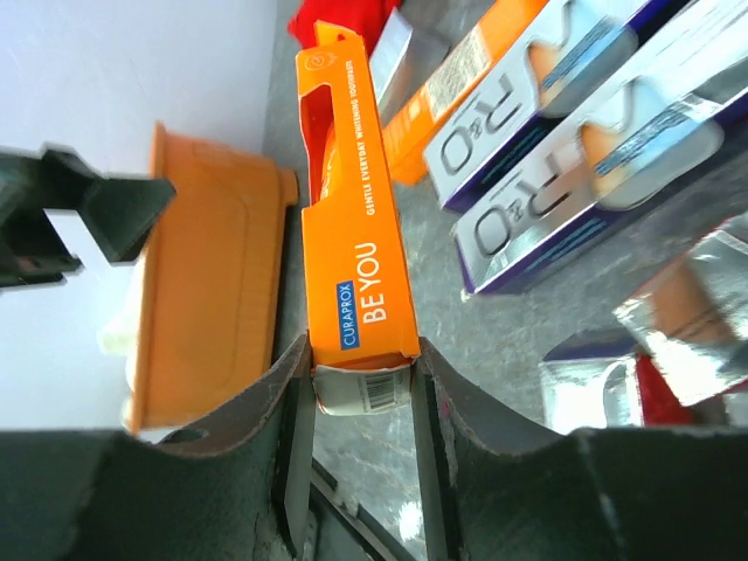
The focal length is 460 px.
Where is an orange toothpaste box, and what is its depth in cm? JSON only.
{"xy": [359, 303], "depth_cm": 13.7}
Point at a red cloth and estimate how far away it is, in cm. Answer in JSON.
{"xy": [365, 16], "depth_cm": 41.7}
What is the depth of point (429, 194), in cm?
36.3
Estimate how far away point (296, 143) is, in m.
0.61
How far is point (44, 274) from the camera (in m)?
0.28
